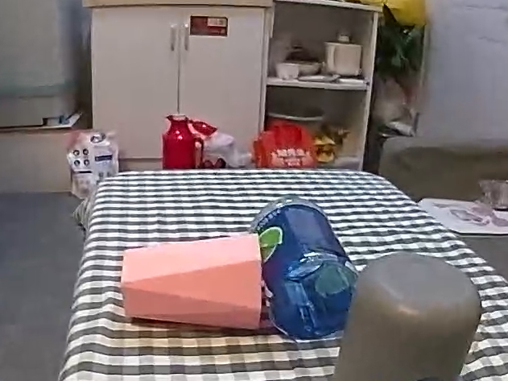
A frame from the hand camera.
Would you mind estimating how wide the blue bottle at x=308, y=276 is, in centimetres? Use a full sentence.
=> The real width of the blue bottle at x=308, y=276 is roughly 6.0 centimetres.
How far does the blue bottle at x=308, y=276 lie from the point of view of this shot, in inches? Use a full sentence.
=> Relative to the camera, the blue bottle at x=308, y=276 sits at a depth of 12.8 inches.
